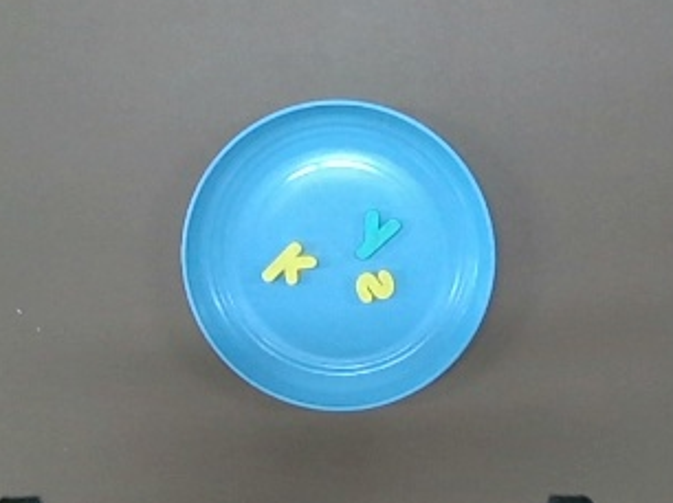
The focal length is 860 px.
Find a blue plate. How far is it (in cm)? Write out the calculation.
Position in the image: (337, 227)
Opposite edges: (183, 255), (493, 255)
Size in the image = 493 - 183 = 310 px
Actual size: about 19.5 cm
Distance from the camera = focal length * actual size / size in the image = 860 * 19.5 / 310 = 54.1 cm
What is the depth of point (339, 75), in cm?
55.5
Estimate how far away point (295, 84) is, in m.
0.56
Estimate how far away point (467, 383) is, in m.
0.56
